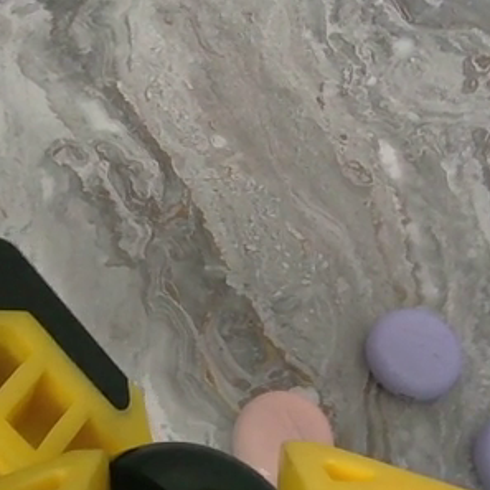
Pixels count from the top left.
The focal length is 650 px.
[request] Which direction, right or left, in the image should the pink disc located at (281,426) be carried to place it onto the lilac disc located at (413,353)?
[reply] right
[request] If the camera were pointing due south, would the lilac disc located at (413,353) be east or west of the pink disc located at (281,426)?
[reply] west
